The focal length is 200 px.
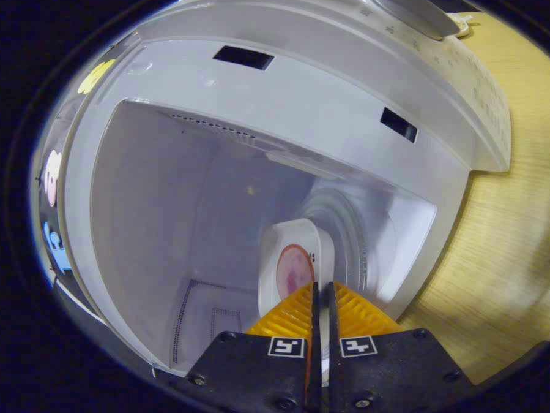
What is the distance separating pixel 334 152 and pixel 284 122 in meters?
0.025

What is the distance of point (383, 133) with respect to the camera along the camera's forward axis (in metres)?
0.072

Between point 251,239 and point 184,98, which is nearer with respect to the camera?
point 184,98

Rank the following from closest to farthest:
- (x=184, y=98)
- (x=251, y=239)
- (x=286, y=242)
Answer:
1. (x=184, y=98)
2. (x=286, y=242)
3. (x=251, y=239)

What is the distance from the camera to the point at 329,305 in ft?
0.326

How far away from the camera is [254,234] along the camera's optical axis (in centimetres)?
38.0

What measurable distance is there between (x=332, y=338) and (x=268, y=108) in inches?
4.36

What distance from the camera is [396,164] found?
0.078 m

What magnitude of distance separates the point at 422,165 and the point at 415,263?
7.0 cm

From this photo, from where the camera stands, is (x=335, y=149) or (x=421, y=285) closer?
(x=335, y=149)

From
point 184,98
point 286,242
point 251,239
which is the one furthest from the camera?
point 251,239

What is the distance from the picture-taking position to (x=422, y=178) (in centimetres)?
8.1

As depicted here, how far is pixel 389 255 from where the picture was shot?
11.4 centimetres

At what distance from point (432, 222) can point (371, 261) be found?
0.191ft

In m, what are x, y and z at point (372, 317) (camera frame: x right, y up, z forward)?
(0.047, -0.067, 0.077)

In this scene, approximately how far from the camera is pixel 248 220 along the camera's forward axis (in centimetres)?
37.2

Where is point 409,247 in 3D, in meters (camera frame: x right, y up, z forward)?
(0.083, -0.030, 0.100)

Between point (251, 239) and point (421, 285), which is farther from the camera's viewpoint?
point (251, 239)

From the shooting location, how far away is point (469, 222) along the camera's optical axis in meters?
0.087

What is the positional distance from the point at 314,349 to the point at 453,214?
4.95 inches

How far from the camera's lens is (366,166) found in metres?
0.077

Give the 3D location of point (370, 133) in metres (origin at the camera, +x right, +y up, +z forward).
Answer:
(0.040, 0.036, 0.072)

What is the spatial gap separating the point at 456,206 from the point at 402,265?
61 mm
